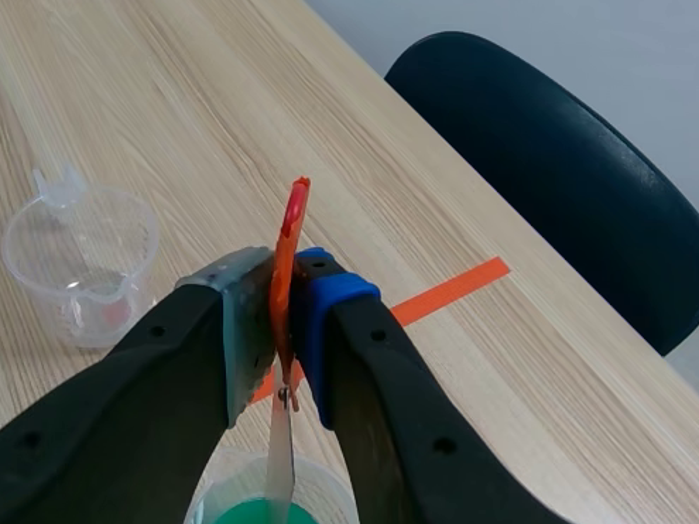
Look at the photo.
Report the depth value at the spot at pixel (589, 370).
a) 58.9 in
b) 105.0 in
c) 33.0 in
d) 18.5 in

d

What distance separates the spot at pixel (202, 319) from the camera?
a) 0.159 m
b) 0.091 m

b

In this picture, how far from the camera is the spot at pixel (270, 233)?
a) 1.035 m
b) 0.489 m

b

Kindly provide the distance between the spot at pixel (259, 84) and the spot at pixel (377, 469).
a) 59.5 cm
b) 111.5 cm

a

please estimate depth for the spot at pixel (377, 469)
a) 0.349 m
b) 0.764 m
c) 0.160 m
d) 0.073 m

d

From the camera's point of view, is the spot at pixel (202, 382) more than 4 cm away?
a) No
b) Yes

b

